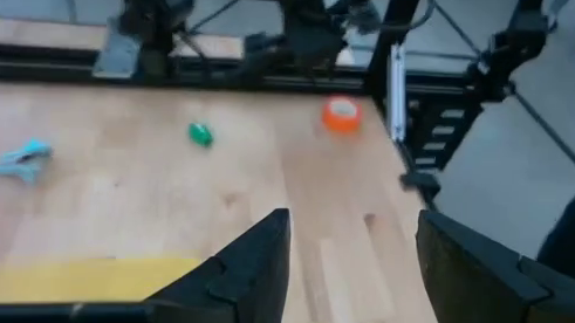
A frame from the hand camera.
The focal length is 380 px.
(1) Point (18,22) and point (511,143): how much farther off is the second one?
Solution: 1280 millimeters
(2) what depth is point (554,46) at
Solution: 2864 millimeters
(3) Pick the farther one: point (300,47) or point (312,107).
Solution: Point (312,107)
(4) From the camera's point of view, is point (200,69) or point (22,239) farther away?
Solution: Point (200,69)
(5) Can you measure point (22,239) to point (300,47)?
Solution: 352 millimeters
